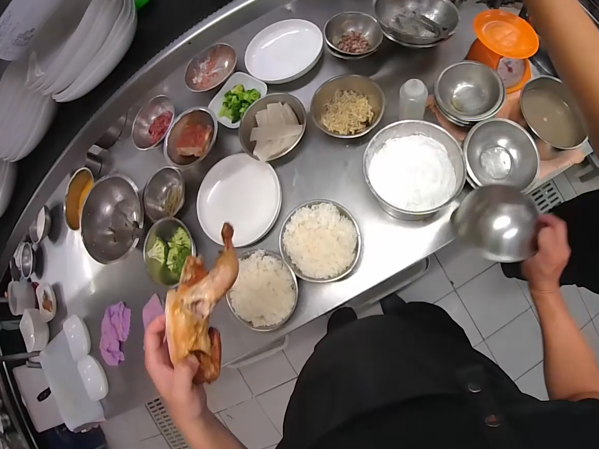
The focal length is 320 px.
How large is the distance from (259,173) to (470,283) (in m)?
1.18

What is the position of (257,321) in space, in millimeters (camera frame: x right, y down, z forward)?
(-98, 207, 678)

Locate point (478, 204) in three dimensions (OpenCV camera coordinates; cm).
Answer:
(28.8, -3.4, 46.2)

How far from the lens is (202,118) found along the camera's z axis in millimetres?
830

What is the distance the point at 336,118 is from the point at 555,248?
569mm

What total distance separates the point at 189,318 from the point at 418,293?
54.80 inches

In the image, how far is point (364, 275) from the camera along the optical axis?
2.417 feet

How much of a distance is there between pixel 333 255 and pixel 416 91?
14.95 inches

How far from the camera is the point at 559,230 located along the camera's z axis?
37.6cm

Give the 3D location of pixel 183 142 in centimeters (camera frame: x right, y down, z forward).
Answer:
(-32.8, -21.6, 81.5)

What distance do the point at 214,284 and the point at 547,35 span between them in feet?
1.43

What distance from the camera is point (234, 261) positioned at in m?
0.37

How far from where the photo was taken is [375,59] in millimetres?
781

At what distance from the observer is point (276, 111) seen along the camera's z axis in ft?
2.52

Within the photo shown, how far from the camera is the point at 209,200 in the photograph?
2.577 feet

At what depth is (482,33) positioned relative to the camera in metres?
0.56

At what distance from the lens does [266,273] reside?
26.79 inches
